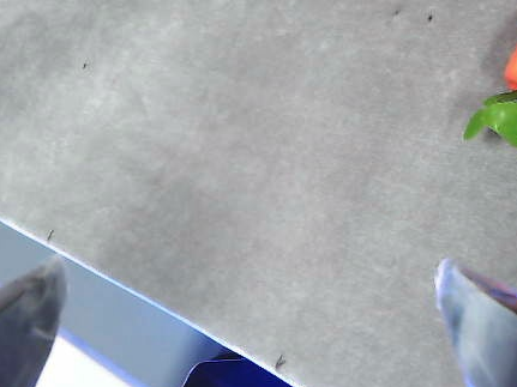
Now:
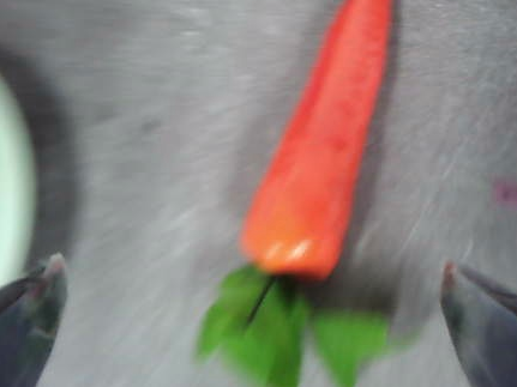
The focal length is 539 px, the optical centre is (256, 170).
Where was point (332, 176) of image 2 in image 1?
out of view
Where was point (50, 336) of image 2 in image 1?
on the gripper
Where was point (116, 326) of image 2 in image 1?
[395, 139]
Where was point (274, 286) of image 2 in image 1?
out of view
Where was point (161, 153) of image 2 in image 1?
[437, 35]
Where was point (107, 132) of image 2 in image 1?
[397, 21]
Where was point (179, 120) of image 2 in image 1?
[453, 14]
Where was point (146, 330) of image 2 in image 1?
[417, 143]
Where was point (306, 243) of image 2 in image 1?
out of view
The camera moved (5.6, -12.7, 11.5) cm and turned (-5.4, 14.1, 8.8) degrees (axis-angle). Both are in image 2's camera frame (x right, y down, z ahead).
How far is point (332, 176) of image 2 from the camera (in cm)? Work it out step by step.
Match in image 1: out of view, so can't triangulate
Depth by eye ≈ 20.1 cm
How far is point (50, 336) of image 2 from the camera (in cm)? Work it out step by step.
Match in image 1: it moves with the camera, so can't triangulate
Depth by eye ≈ 12.0 cm
